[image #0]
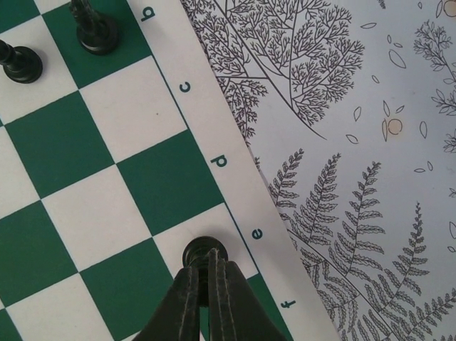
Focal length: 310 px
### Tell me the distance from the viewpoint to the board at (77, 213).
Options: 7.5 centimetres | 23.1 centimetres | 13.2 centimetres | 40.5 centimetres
13.2 centimetres

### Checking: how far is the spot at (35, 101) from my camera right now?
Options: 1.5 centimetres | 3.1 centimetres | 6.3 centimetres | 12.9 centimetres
12.9 centimetres

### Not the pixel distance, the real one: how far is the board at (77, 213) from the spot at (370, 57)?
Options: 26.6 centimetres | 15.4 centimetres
15.4 centimetres

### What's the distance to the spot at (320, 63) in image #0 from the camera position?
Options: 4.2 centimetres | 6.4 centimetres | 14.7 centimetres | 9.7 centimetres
14.7 centimetres

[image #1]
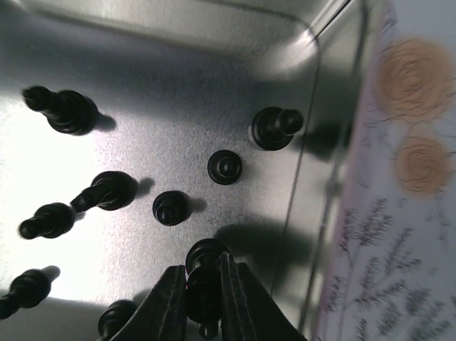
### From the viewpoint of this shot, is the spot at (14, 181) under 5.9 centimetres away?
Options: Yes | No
No

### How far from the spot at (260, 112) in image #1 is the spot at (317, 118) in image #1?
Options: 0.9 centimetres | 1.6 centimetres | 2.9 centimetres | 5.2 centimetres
2.9 centimetres

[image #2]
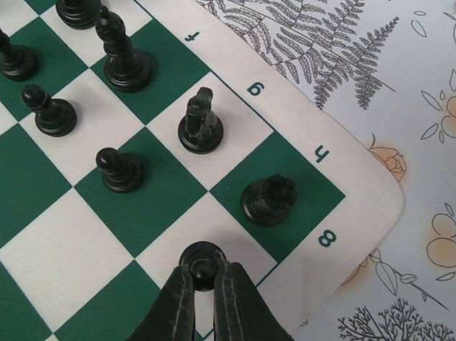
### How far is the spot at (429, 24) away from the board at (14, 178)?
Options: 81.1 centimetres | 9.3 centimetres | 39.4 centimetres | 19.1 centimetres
19.1 centimetres

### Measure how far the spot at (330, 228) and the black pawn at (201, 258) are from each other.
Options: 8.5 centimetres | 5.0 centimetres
5.0 centimetres

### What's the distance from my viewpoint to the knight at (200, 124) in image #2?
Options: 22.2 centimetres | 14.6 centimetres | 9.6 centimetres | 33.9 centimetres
9.6 centimetres

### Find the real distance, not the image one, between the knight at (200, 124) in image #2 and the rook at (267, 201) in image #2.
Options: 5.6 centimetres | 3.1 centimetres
3.1 centimetres

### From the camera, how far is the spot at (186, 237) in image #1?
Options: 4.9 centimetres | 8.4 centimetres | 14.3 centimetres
14.3 centimetres

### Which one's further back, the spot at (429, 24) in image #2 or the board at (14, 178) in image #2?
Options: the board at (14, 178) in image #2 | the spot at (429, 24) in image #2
the spot at (429, 24) in image #2

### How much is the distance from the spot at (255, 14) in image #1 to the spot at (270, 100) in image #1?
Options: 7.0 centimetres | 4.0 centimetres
4.0 centimetres

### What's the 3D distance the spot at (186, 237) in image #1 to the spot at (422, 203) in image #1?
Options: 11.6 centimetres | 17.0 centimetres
11.6 centimetres

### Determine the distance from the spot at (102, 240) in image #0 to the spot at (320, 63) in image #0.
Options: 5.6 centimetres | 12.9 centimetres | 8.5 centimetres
12.9 centimetres

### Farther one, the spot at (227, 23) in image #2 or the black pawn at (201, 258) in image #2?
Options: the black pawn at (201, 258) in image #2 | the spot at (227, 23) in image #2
the spot at (227, 23) in image #2

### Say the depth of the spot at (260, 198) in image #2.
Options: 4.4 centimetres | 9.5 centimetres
9.5 centimetres

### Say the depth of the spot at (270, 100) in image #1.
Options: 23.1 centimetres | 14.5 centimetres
14.5 centimetres

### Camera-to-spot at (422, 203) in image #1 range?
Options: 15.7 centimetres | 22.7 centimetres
15.7 centimetres

